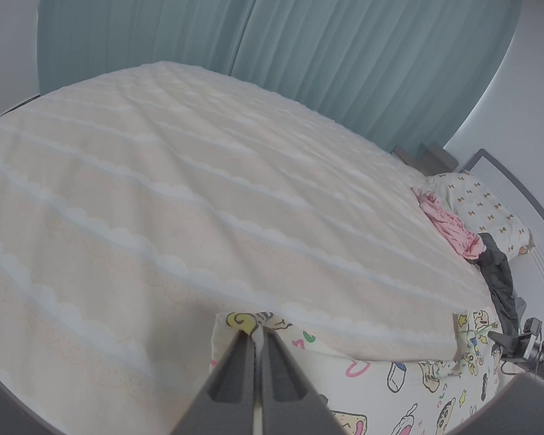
Operator: How far back from the lens is the spot at [152, 254], in inches? Roughly is fine. Digits only.
Robot: 5
Operator: Tell me which of the spot at [329, 111] and the spot at [204, 373] is more distant from the lens.
Robot: spot at [329, 111]
Operator: The spot at [362, 130] is how far from the camera, in inches? Roughly is fine. Digits only.
Robot: 47
Operator: Is it the spot at [145, 95] or the spot at [154, 321] that's farther from the camera?
Robot: spot at [145, 95]
Operator: Compute the depth of the spot at [276, 116] in camera coordinates. Report lengths in inches. Roughly is fine. Digits only.
Robot: 21
Operator: Length of the straight line joining the spot at [329, 111] and the spot at [154, 321], in inches? Roughly is fine. Digits only.
Robot: 53
